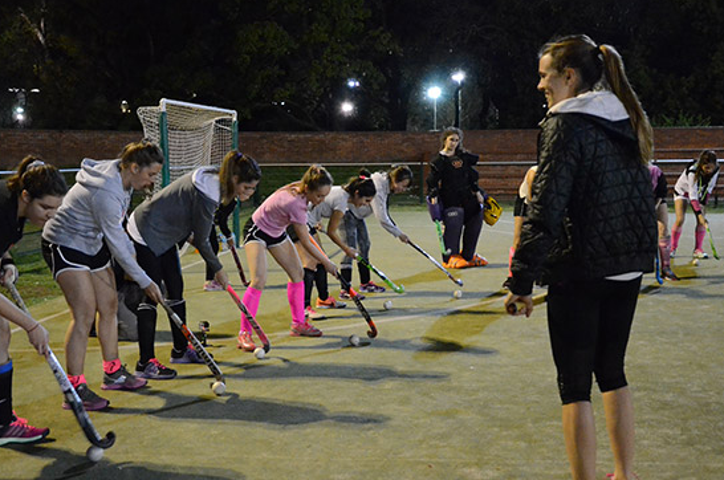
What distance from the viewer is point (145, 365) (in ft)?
19.7

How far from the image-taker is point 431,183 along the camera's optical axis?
11.6m

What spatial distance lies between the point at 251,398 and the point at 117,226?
1.52 m

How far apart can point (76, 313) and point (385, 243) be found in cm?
955

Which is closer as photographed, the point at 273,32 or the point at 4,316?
the point at 4,316

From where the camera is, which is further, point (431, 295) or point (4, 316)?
point (431, 295)

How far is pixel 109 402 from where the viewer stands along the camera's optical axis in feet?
17.7

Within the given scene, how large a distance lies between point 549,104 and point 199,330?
4.98 meters

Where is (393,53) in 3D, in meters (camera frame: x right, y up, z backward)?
(1.28, 7.65, -31.66)

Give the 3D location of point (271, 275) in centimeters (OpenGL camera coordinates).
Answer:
(-134, -52, -1131)

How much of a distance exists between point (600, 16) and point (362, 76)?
1009cm

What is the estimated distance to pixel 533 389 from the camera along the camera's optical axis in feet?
18.3

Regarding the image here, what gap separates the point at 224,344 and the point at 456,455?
10.8 feet

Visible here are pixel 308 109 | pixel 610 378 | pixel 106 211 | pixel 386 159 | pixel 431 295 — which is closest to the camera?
pixel 610 378

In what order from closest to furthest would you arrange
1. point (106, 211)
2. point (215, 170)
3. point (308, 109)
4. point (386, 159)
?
point (106, 211)
point (215, 170)
point (386, 159)
point (308, 109)

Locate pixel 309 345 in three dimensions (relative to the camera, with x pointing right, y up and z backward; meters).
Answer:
(-0.48, -0.96, -7.05)

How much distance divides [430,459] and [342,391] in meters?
1.39

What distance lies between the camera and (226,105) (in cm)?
2979

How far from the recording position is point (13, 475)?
4159mm

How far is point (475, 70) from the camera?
108 ft

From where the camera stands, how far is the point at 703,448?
174 inches

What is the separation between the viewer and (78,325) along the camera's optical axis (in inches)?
207
